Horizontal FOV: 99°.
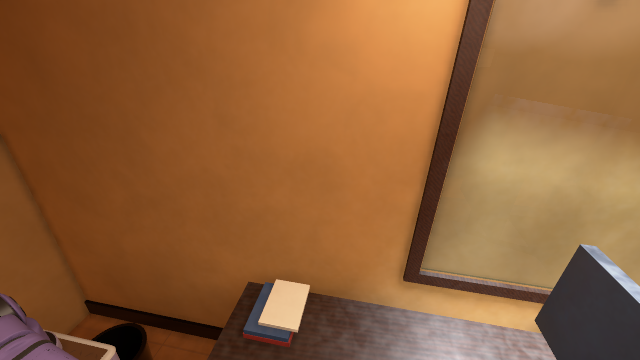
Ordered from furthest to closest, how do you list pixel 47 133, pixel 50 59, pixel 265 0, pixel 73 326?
pixel 73 326 > pixel 47 133 > pixel 50 59 > pixel 265 0

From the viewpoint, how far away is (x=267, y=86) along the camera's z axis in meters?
1.041

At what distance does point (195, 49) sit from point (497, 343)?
1650mm

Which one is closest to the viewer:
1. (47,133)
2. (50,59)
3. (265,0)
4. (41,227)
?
(265,0)

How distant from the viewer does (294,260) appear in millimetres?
1420

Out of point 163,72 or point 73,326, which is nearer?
point 163,72

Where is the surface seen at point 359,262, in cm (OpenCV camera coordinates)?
(19.5, 40.7, 134.6)

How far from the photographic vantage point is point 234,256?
148.8cm

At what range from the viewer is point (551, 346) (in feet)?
2.975

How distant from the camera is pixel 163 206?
1419 millimetres

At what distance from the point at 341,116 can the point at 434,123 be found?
0.339 metres

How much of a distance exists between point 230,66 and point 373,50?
531mm

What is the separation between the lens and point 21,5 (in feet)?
3.528

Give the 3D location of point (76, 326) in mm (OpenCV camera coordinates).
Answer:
(-1703, 1025, 1909)

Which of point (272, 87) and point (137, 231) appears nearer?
point (272, 87)

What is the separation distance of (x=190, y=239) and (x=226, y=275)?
11.50 inches

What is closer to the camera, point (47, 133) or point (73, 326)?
point (47, 133)

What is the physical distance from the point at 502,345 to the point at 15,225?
2478 millimetres

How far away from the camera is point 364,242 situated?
1286 mm

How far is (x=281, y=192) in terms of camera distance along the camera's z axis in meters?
1.246

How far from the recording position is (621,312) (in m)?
0.690

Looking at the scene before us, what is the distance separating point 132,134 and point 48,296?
1.343m

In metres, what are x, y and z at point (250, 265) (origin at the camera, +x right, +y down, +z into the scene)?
(-0.381, 0.469, 1.497)
